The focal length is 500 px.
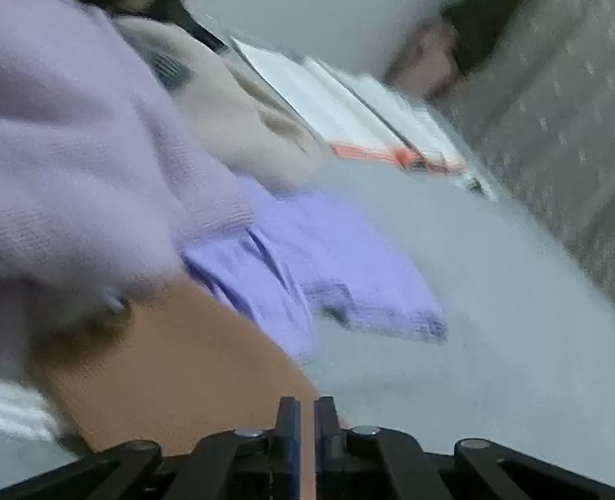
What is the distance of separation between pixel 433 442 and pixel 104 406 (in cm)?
18.5

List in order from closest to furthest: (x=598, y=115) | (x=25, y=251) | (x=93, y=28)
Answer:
(x=25, y=251), (x=93, y=28), (x=598, y=115)

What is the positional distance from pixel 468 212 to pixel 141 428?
680 mm

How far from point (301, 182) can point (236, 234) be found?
0.12m

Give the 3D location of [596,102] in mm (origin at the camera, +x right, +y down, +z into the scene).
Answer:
(1293, -684, 1917)

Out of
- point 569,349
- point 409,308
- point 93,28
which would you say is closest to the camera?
point 93,28

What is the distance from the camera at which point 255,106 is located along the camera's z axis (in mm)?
351

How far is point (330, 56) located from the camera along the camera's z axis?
1.96 meters

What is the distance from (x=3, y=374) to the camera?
134 millimetres

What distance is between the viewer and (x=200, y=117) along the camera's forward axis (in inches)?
11.13

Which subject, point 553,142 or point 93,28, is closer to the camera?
point 93,28

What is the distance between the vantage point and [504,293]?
1.793ft

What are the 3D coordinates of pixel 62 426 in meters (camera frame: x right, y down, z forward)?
(-0.080, 0.056, 0.142)

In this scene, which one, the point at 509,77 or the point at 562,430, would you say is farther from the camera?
the point at 509,77

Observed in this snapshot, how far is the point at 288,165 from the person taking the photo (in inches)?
13.75

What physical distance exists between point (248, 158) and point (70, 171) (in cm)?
19.0

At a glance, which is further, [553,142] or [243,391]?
[553,142]

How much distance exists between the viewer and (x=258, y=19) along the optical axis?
5.238 ft

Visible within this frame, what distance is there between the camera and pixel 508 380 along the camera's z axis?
37.8cm

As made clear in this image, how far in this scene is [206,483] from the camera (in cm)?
7.7

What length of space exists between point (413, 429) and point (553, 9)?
94.96 inches

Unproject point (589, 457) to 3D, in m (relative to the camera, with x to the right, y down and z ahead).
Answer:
(0.252, 0.179, 0.365)

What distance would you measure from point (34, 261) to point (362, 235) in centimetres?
29.0
